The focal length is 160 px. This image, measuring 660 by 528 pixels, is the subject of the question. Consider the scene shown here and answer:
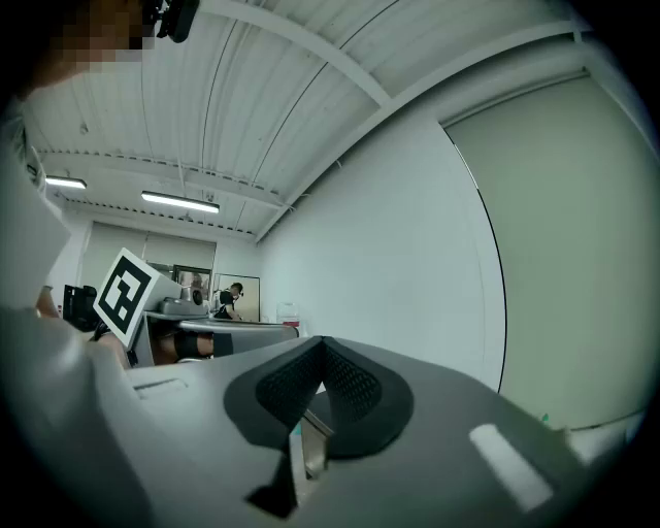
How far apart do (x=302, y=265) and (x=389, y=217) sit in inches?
48.71

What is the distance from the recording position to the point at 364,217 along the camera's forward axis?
1231mm

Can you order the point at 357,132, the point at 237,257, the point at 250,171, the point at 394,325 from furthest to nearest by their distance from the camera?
1. the point at 237,257
2. the point at 250,171
3. the point at 357,132
4. the point at 394,325

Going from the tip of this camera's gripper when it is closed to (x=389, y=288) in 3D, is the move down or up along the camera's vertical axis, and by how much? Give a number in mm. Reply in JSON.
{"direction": "down", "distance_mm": 120}

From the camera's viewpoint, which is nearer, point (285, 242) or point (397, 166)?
point (397, 166)

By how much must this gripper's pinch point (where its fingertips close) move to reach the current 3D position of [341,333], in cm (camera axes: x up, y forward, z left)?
(-55.5, 113.5, -10.7)

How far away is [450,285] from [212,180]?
280.8 centimetres

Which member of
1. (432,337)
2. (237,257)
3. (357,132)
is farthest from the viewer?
(237,257)

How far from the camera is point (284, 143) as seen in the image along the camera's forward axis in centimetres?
145.9

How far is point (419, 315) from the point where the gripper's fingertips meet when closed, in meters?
0.89

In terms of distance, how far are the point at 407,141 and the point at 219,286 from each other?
413.1 centimetres

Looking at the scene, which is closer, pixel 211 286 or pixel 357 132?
pixel 357 132

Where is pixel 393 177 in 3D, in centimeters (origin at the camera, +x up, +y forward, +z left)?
(62.6, 103.6, -47.4)

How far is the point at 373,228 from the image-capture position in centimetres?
113.7

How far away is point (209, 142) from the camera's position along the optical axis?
125.4cm

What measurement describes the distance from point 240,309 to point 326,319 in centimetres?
275.1

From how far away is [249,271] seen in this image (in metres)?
3.70

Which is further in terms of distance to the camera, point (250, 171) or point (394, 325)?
point (250, 171)

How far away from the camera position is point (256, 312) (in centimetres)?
335.2

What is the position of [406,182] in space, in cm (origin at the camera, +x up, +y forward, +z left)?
(55.1, 94.6, -53.1)

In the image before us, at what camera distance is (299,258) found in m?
2.04

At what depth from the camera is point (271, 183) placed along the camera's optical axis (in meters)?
2.08

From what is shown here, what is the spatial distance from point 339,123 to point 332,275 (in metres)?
1.51

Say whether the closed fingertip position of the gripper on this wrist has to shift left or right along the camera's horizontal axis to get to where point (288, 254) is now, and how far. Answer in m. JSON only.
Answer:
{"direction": "left", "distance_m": 0.645}

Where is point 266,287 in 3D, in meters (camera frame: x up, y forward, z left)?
(-0.540, 3.122, 1.333)

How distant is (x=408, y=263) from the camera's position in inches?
34.87

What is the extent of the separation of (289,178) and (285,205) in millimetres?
445
